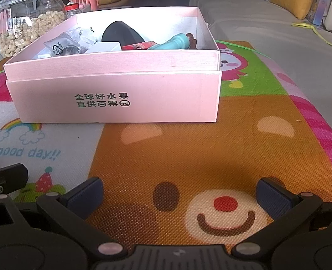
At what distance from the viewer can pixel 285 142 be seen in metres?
0.176

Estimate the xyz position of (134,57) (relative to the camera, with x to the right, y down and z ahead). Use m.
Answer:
(-0.024, -0.058, 0.166)

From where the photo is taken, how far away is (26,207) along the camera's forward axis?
0.074 m

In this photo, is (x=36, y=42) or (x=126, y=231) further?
(x=36, y=42)

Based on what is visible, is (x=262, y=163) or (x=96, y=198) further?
(x=262, y=163)

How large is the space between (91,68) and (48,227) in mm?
131

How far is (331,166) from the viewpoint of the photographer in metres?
0.152

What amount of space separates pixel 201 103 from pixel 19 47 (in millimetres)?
660

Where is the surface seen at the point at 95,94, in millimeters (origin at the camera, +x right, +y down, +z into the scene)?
(-59, -33, 186)

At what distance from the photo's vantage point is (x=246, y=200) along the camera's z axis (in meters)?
0.141

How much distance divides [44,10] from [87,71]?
64.0cm

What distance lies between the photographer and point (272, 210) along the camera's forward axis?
105 millimetres

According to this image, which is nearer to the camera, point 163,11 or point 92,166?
point 92,166

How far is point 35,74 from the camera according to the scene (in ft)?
0.576

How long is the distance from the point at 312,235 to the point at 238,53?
1.013 ft

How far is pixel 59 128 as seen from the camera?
0.674ft

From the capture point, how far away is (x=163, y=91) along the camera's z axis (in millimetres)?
182
